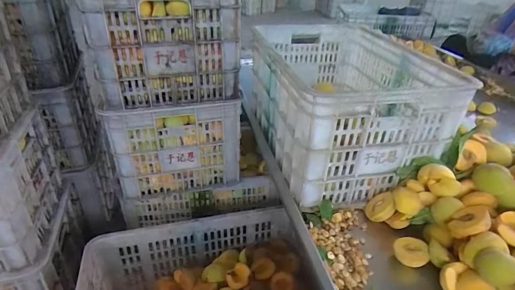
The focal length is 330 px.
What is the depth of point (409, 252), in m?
0.58
